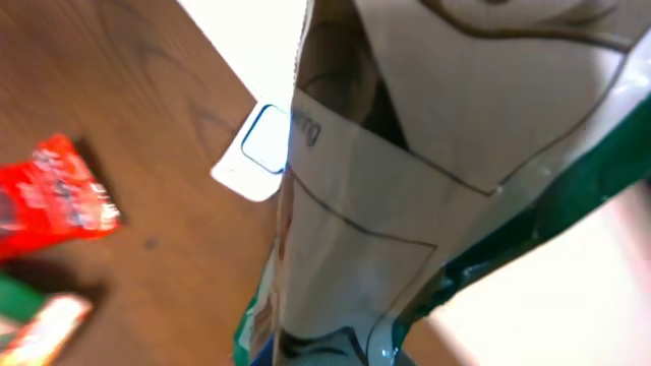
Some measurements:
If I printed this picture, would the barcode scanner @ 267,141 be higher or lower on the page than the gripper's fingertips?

higher

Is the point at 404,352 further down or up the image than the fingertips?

down

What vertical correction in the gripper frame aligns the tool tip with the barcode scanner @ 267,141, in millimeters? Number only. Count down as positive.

69

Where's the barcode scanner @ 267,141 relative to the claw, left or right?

left

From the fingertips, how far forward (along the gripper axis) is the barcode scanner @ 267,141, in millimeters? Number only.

368

